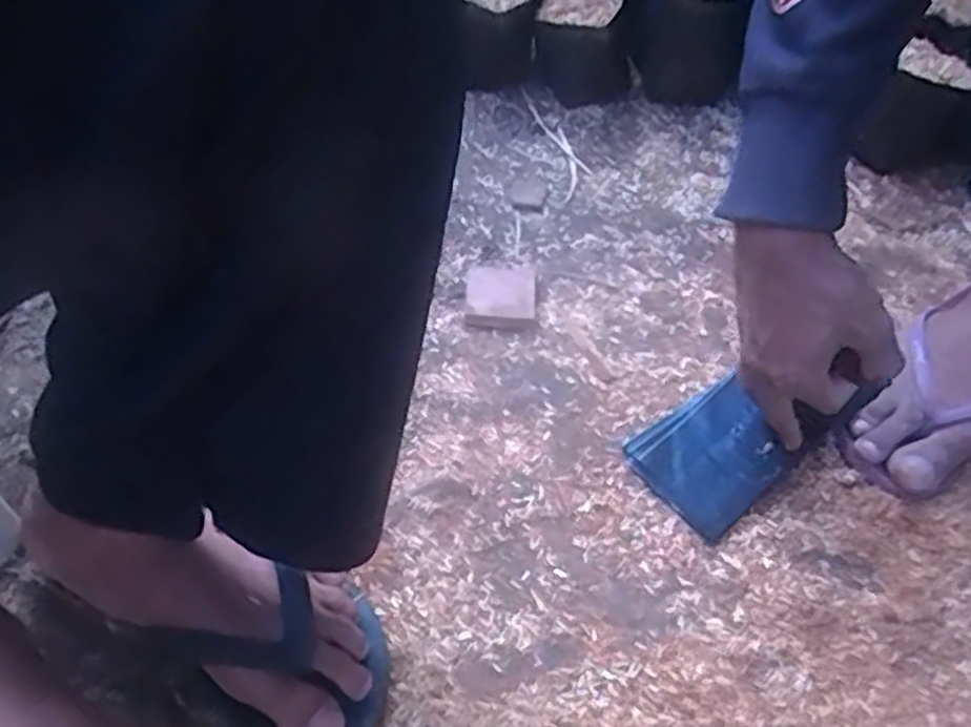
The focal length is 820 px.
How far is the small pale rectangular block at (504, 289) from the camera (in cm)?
68.9
